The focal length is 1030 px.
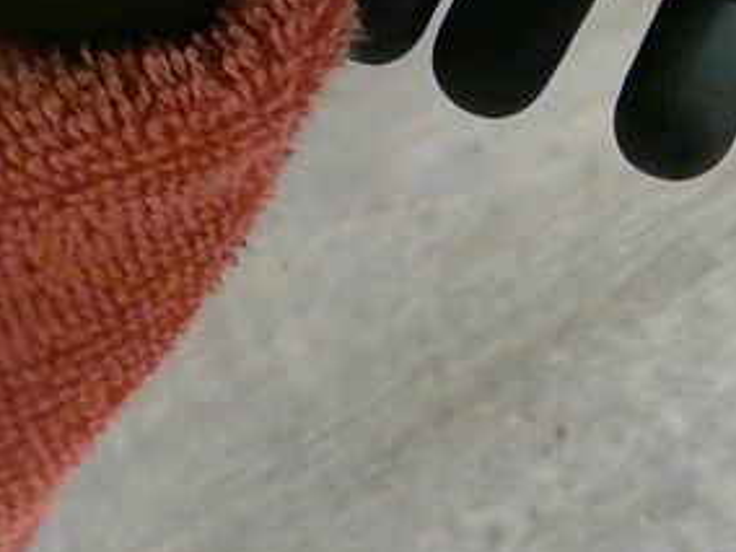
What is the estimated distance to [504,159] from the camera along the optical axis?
75.8 centimetres

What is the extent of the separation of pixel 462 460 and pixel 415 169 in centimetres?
21.7

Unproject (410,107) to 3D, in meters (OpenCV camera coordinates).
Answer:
(0.033, -0.132, 0.793)

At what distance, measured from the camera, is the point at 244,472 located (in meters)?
0.749

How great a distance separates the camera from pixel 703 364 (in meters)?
0.675

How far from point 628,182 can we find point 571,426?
6.90 inches

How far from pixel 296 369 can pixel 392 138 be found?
190mm

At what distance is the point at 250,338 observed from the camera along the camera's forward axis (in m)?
0.776

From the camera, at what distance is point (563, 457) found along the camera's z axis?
2.248ft

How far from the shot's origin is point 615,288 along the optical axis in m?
0.706

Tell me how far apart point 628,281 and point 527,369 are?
0.091 meters

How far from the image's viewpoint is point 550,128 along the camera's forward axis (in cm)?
75.4

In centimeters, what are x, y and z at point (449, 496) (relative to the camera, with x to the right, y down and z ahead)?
(5.4, 14.4, 70.1)

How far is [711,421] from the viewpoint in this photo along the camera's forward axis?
66.3cm

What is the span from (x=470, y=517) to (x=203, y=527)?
0.628 feet

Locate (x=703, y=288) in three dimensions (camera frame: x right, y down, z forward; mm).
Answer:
(224, 8, 688)

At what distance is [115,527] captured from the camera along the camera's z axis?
766mm
